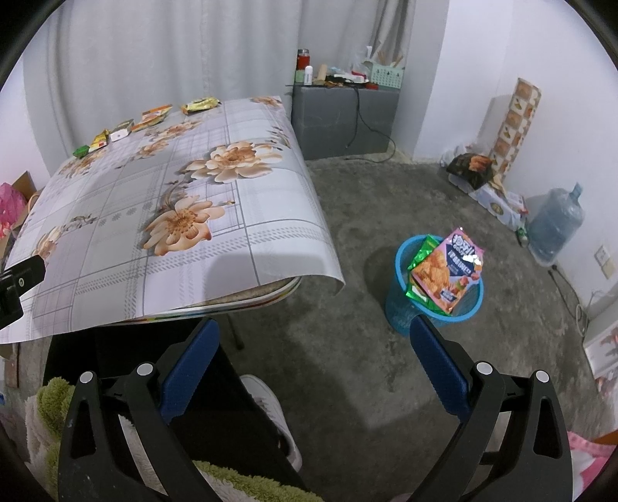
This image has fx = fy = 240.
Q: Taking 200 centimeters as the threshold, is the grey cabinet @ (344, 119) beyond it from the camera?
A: Nope.
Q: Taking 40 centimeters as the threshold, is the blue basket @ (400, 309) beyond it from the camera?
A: Yep.
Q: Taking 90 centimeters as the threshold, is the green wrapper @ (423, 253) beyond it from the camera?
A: Nope.
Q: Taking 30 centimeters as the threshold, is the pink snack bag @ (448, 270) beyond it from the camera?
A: Yep.
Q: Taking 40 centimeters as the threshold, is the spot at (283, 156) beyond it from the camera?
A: Nope.
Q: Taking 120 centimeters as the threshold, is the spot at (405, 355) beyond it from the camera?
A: Nope.
